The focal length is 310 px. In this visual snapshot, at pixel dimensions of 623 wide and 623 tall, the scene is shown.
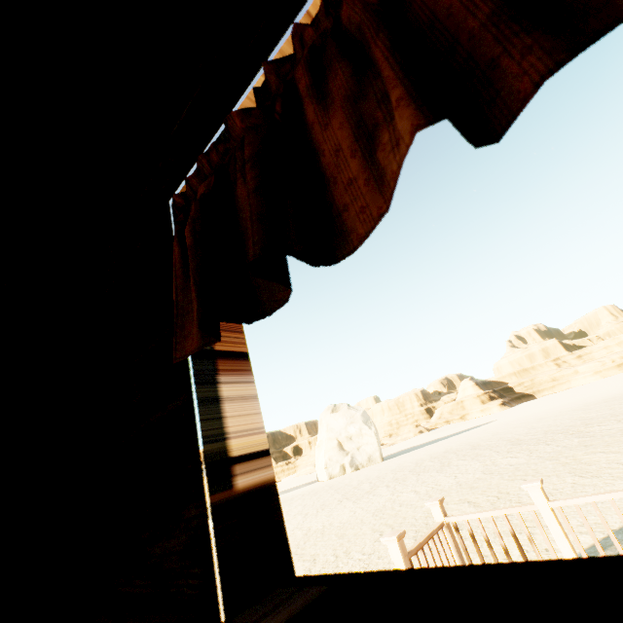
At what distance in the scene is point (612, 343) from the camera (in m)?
79.5

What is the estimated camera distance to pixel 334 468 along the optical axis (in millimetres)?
30625

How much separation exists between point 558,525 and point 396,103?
3786mm

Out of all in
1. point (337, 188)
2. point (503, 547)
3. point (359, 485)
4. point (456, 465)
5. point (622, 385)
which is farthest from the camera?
point (622, 385)

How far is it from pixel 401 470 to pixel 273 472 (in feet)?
64.9

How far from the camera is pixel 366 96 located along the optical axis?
1.69ft

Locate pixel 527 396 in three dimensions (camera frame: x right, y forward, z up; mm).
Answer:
(53515, 77312, -21140)

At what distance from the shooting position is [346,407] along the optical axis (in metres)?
35.7

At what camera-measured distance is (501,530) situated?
16.3ft

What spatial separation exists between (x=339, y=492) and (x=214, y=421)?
759 inches

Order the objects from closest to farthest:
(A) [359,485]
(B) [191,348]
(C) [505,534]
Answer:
(B) [191,348] → (C) [505,534] → (A) [359,485]

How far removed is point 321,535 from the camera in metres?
8.48

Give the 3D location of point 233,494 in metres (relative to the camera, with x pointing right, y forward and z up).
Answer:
(-0.19, 0.74, -0.43)

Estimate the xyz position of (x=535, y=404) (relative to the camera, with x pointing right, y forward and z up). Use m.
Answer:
(34.53, 47.94, -14.31)

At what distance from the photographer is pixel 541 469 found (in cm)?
789

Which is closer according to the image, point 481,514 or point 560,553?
point 481,514

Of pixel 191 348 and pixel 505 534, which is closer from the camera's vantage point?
pixel 191 348

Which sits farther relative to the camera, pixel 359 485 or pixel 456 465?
pixel 359 485

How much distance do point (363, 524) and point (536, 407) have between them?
133 ft

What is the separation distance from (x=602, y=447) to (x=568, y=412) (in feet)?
50.0

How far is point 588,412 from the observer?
654 inches

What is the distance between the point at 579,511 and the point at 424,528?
448cm

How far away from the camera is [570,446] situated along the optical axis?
31.3ft
